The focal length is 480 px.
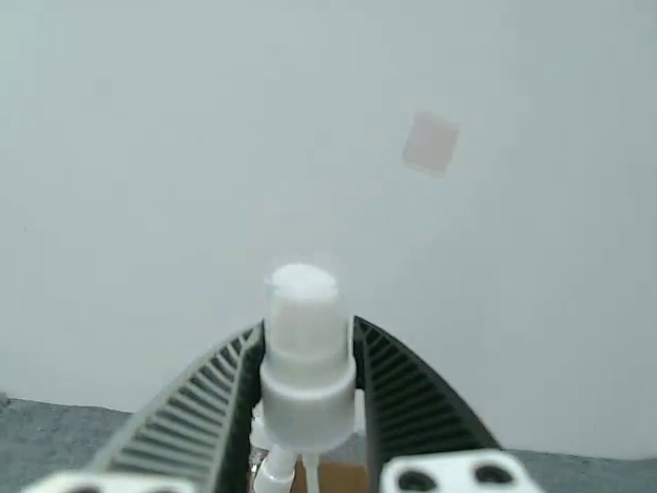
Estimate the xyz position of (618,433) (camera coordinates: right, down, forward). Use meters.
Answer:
(0.452, 0.291, 0.739)

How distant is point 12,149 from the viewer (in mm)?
498

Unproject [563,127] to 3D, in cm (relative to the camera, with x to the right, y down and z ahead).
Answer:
(29.3, -14.8, 59.6)

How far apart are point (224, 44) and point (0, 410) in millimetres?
472

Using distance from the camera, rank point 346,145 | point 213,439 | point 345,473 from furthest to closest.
point 346,145 → point 345,473 → point 213,439

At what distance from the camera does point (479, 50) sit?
1.826 ft

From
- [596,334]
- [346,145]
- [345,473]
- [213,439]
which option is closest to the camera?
[213,439]

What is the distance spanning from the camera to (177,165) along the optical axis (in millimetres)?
530

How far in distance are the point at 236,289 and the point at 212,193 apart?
11.8cm

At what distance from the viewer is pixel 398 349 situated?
0.11m

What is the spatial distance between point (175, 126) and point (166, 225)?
0.11 m

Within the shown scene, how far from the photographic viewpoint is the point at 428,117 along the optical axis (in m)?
0.56

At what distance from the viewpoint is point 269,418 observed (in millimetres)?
121

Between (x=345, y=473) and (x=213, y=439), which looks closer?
(x=213, y=439)

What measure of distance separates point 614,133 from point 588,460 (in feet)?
1.61

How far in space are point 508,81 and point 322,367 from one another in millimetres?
552

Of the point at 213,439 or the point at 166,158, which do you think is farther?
the point at 166,158

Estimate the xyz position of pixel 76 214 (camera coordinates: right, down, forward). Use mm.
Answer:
(-275, -34, 522)

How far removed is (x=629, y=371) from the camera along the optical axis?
71.7cm

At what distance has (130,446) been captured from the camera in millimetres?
82

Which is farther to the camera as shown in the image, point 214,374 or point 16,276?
point 16,276

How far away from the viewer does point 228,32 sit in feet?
1.67

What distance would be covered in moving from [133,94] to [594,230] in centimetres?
59.7
